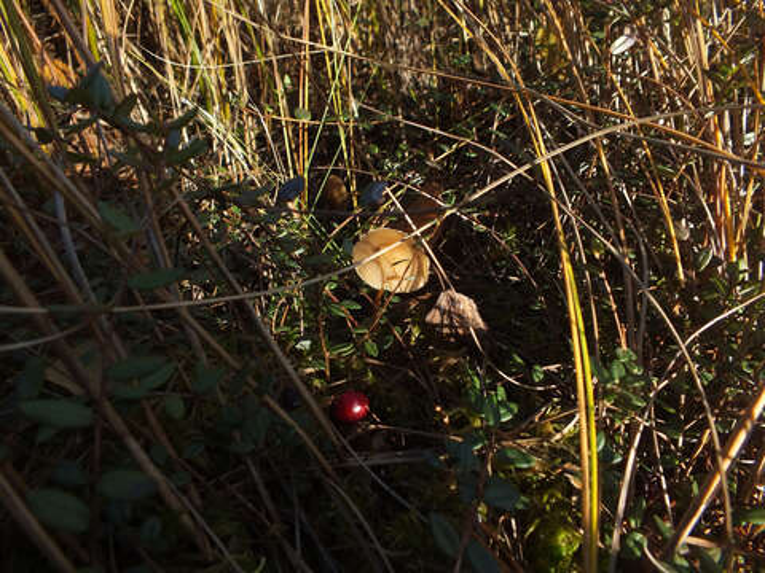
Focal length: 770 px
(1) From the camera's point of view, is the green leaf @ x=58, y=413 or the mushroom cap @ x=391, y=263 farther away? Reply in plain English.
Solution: Measured from the camera, the farther of the mushroom cap @ x=391, y=263 and the green leaf @ x=58, y=413 is the mushroom cap.
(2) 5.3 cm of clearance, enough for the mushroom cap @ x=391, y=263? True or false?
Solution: True.
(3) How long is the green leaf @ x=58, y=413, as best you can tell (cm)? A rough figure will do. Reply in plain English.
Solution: The length of the green leaf @ x=58, y=413 is about 2 cm.
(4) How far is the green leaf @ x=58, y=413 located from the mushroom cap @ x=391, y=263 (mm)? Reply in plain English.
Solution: The estimated distance from the mushroom cap @ x=391, y=263 to the green leaf @ x=58, y=413 is 157 mm.
